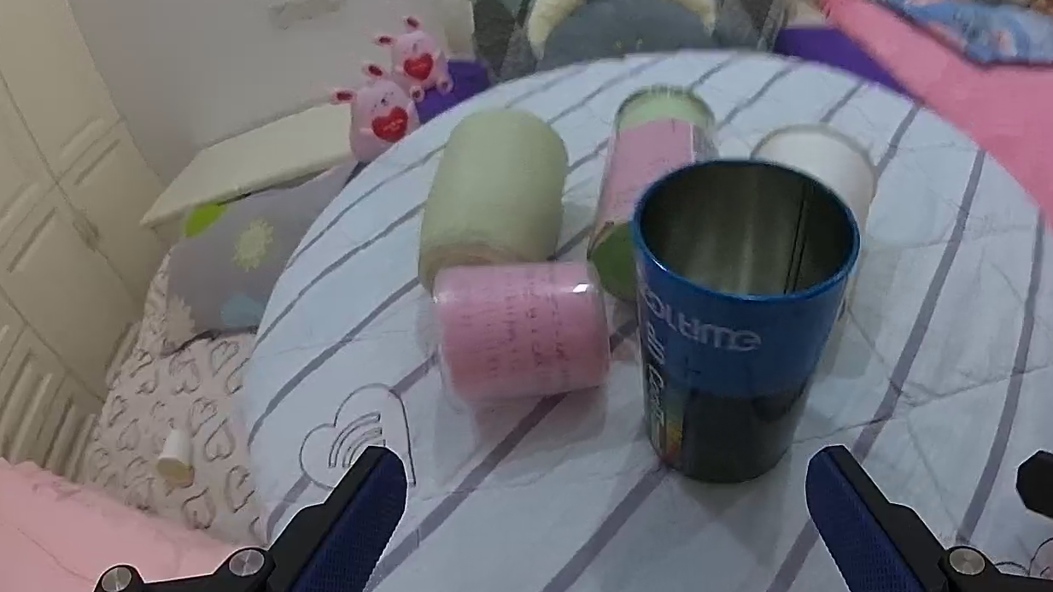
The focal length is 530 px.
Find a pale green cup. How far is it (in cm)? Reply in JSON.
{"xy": [491, 201], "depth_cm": 25.1}
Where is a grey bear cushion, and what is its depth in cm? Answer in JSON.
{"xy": [632, 17], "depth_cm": 84.6}
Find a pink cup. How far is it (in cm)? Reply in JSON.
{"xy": [521, 329], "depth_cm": 20.3}
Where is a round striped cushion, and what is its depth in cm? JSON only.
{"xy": [956, 342], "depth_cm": 21.7}
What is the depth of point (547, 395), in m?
0.220
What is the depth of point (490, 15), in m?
0.952
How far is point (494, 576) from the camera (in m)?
0.181
